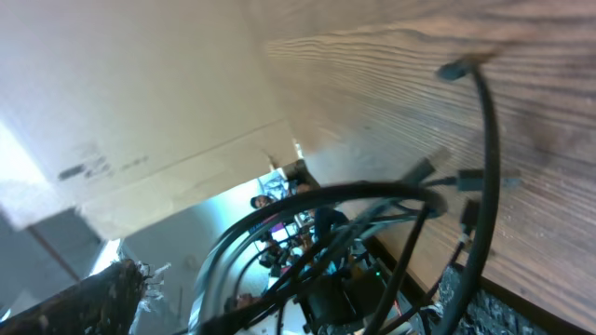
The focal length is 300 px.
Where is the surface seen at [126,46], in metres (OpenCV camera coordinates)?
(-0.441, -0.313, 0.781)

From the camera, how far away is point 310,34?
405 mm

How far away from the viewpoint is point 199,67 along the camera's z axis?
0.841 m

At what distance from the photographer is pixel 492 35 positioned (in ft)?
0.515

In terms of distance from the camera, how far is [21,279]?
208.9cm

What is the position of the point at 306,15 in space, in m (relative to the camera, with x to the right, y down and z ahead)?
(0.015, -0.195, 0.389)

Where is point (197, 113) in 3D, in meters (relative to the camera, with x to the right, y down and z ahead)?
(-0.282, -0.151, 0.873)

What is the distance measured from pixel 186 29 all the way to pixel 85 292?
87.0 cm

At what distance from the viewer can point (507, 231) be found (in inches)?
8.18

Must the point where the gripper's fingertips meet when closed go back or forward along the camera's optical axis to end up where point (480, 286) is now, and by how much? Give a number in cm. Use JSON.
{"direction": "back", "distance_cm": 1.8}

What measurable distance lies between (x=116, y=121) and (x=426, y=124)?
0.838 meters

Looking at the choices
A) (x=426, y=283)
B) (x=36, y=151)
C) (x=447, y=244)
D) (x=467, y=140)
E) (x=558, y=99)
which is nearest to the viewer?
(x=558, y=99)

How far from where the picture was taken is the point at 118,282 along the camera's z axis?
0.079 meters

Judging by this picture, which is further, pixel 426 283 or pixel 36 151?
pixel 36 151

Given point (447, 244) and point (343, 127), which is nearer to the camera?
point (447, 244)

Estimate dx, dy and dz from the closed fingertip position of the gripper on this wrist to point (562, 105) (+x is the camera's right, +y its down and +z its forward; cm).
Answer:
(12.4, -6.3, 4.3)

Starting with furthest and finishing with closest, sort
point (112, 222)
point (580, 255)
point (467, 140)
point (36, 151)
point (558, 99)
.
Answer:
point (112, 222), point (36, 151), point (467, 140), point (580, 255), point (558, 99)

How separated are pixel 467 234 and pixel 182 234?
3.419 metres

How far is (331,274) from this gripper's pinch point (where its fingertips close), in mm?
432

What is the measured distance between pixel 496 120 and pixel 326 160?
0.448 meters

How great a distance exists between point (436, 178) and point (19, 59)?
970mm

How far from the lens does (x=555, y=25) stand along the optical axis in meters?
0.128

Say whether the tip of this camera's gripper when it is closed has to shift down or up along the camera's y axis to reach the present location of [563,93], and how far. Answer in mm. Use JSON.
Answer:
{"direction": "up", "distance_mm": 68}

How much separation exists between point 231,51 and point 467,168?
773mm

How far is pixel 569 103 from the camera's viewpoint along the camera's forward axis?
0.443 feet

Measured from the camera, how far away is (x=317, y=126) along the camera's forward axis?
573 millimetres

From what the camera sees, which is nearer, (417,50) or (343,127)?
(417,50)
